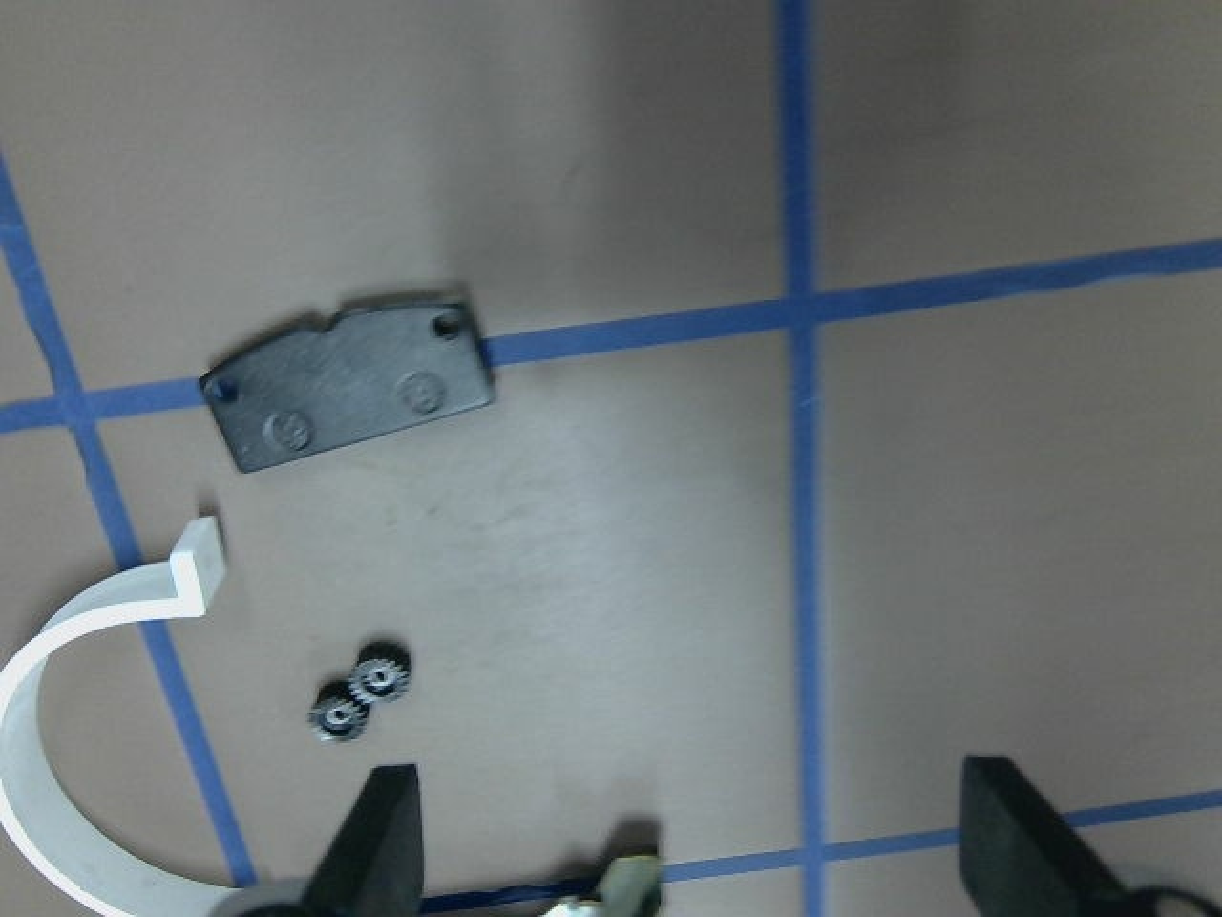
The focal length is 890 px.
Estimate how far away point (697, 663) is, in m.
0.345
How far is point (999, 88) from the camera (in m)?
0.269
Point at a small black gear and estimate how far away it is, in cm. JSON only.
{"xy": [379, 679], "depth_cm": 33.2}
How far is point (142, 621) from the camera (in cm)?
32.7
